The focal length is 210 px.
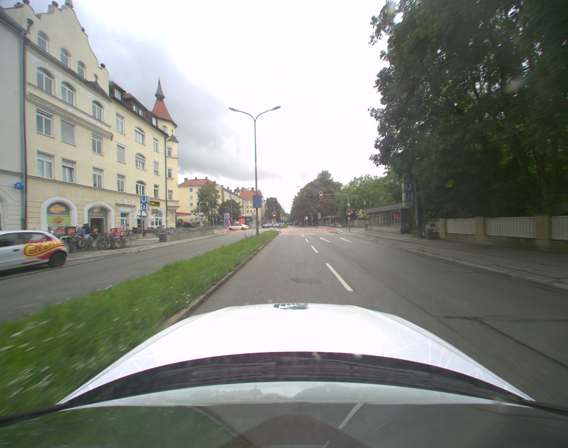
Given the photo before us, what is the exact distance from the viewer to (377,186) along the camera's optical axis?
52.0 metres

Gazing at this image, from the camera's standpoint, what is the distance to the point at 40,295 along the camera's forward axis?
4930 millimetres

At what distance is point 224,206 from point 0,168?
2400 inches

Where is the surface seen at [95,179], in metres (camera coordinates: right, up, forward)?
(-21.06, 4.66, 23.24)

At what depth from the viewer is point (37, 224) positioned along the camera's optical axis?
1653 cm

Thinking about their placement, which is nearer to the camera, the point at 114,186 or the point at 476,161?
the point at 476,161

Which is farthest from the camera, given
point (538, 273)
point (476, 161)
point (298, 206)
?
point (298, 206)

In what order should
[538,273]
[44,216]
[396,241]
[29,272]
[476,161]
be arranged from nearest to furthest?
1. [538,273]
2. [29,272]
3. [476,161]
4. [396,241]
5. [44,216]

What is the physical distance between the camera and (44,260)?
845 cm

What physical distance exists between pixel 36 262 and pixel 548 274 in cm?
1690

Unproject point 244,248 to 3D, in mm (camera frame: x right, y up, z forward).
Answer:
(-2061, -1197, 10098)

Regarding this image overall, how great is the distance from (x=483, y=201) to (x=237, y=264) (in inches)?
513

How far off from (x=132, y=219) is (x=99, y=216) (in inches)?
160

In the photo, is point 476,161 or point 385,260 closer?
point 385,260

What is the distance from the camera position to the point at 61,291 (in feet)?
17.1

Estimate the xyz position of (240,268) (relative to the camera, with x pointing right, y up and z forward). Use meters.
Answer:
(-1.54, -1.48, 6.97)

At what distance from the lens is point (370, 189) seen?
4890 cm

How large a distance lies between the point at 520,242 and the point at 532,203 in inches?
76.1

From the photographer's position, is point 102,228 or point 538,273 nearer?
point 538,273

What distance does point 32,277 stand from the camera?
717 centimetres

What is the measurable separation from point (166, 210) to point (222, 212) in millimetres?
43491

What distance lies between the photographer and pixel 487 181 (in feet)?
37.2

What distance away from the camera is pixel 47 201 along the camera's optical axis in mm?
17242
